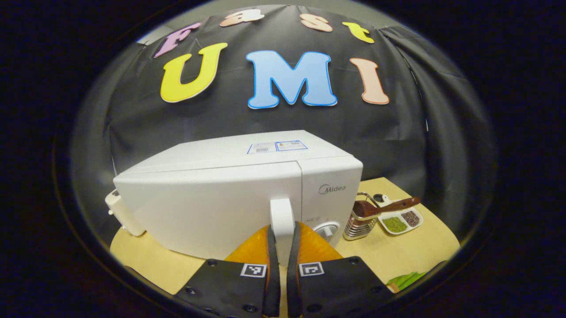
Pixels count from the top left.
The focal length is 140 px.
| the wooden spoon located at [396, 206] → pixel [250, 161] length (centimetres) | 28.2 |
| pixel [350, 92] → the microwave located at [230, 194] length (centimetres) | 62.7 |
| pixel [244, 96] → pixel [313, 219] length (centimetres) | 51.2 |
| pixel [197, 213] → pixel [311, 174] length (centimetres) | 14.8 |
